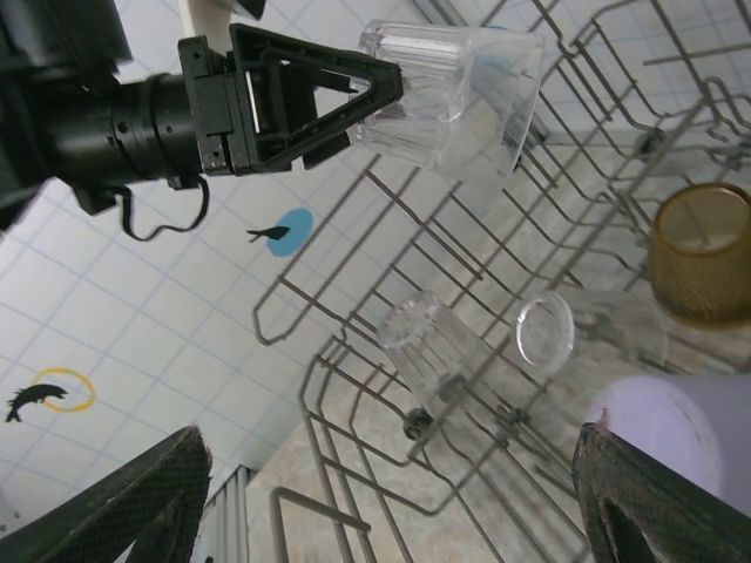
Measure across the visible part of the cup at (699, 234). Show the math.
Real size ≈ 8.8 cm
Edge pixels: (699, 184), (699, 326)
Apparent size = 326 - 184 = 142 px
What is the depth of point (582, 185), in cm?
56.2
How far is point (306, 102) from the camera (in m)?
0.24
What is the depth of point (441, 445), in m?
0.47
